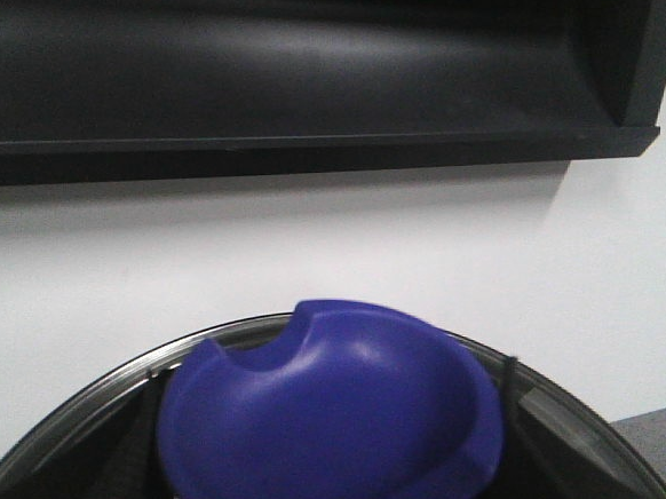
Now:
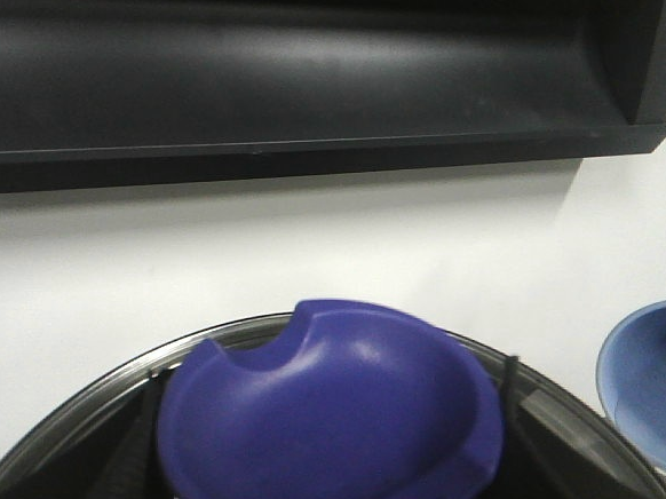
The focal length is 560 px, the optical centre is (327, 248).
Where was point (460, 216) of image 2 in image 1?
[446, 219]
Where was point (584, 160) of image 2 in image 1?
[571, 163]
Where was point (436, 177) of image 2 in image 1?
[421, 179]
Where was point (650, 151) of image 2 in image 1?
[638, 155]
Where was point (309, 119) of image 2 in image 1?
[289, 114]
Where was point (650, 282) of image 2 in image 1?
[638, 288]
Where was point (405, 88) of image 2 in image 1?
[389, 85]
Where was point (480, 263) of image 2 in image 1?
[465, 267]
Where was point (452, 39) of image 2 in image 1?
[438, 36]
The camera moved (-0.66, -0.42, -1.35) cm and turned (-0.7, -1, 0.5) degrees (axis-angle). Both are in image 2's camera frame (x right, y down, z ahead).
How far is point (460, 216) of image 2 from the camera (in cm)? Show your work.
In image 1: (446, 219)
Lens distortion: small
Without the rotation = (446, 219) rotated by (0.7, 1, -0.5) degrees = (456, 211)
Parallax in y = 211 − 216 = -5 px, too small to triangulate
Depth by eye ≈ 47.9 cm
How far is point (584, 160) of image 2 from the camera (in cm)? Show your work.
In image 1: (571, 163)
Lens distortion: small
Without the rotation = (571, 163) rotated by (0.7, 1, -0.5) degrees = (582, 153)
Parallax in y = 153 − 160 = -7 px, too small to triangulate
Depth by eye ≈ 50.9 cm
